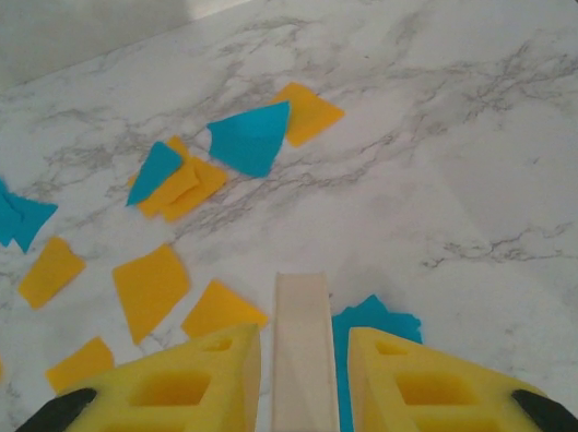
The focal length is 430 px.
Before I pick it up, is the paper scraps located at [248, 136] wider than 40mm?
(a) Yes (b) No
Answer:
a
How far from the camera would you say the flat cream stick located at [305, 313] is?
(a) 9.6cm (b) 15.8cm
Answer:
a
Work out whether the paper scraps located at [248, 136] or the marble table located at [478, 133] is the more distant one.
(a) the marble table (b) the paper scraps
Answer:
b
